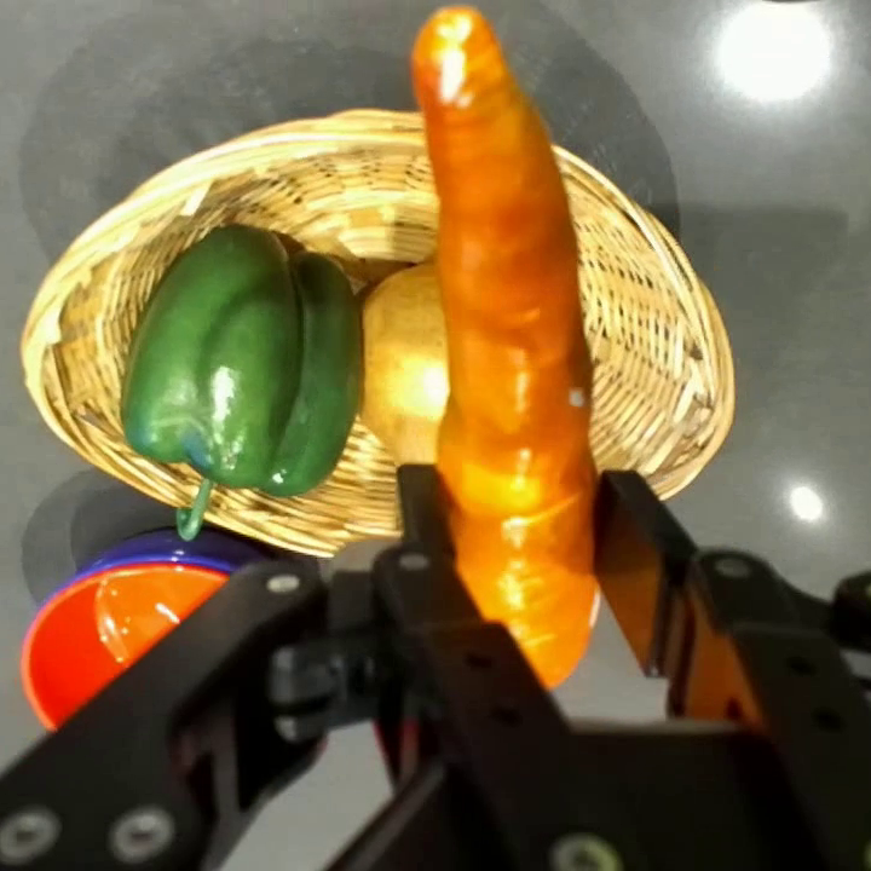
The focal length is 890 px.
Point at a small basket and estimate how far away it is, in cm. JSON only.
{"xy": [329, 200], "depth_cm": 32.3}
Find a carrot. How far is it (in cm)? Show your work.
Position in the image: (511, 327)
Opposite edges: (448, 350), (586, 342)
Apparent size = √((586 - 448)² + (350 - 342)²) = 138 px
True size ≈ 2.4 cm
Depth = focal length × true size / apparent size = 890 × 2.4 / 138 = 15.5 cm
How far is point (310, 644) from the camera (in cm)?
11.4
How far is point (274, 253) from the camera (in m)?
0.303
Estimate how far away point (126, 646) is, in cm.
43.8
